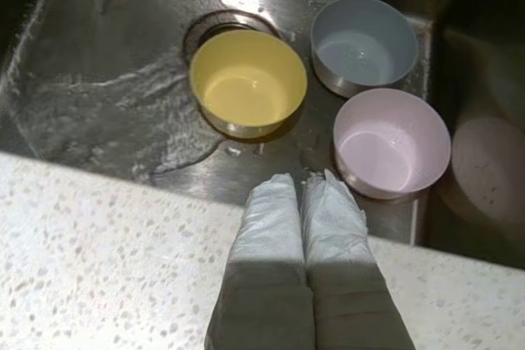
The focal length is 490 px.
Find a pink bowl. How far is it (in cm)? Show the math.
Position in the image: (390, 140)
Opposite edges: (333, 144), (451, 144)
Span in pixels = 451 - 333 = 118 px
True span ≈ 10.5 cm
Distance from the camera = focal length * true span / span in pixels = 490 * 10.5 / 118 = 43.6 cm
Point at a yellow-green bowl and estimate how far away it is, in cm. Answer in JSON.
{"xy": [248, 81], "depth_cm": 49.3}
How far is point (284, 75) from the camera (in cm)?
49.0
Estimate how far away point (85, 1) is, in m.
0.553
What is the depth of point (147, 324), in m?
0.223
